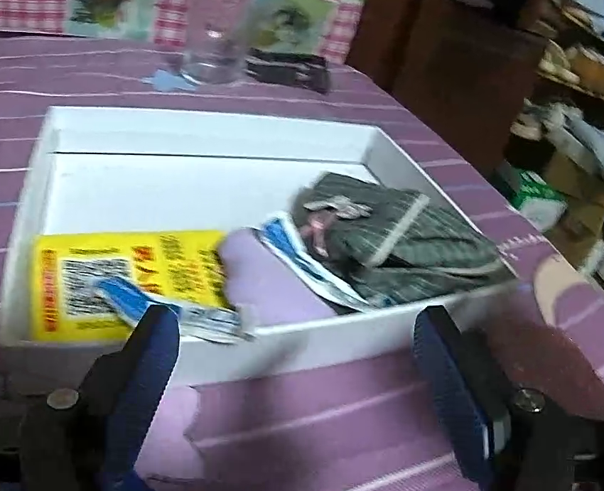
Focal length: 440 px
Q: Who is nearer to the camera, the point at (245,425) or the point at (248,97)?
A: point at (245,425)
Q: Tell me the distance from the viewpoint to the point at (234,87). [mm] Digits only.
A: 457
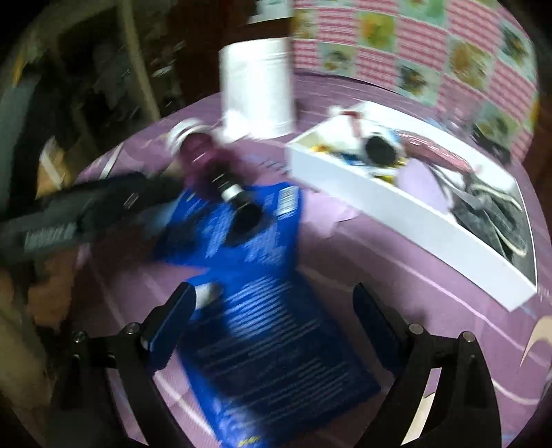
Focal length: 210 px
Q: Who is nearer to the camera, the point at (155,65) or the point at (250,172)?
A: point at (250,172)
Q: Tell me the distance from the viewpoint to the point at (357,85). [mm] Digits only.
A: 464
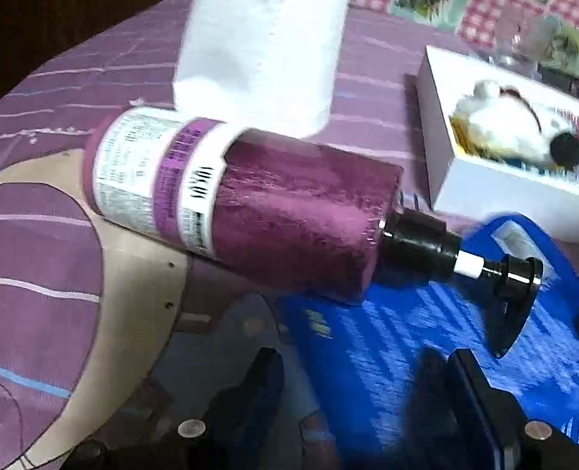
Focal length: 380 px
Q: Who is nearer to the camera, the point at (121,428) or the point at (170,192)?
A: point at (121,428)
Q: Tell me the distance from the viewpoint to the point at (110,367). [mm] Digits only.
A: 127
